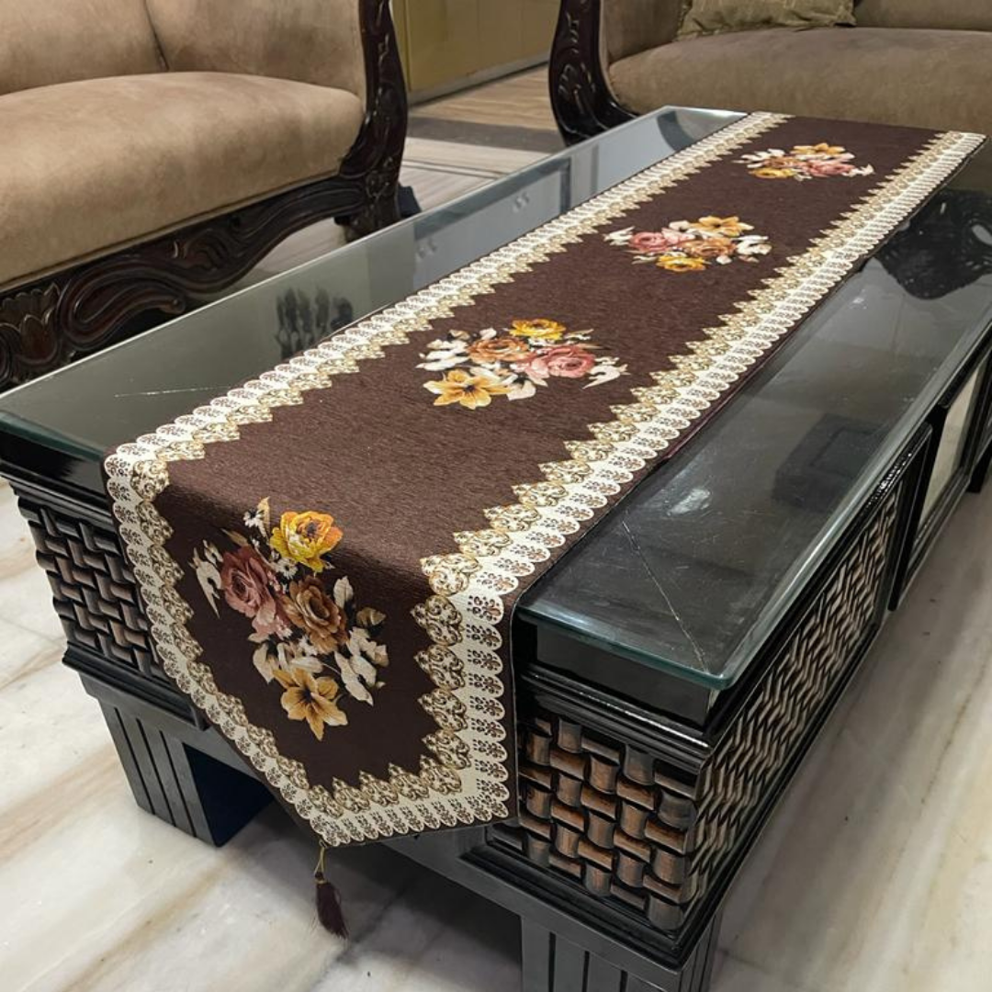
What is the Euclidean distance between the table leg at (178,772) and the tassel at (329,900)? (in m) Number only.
0.204
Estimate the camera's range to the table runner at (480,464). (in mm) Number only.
1261
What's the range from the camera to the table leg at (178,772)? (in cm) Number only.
149.6
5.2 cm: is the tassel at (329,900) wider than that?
no
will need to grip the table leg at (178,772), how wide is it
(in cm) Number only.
9.2
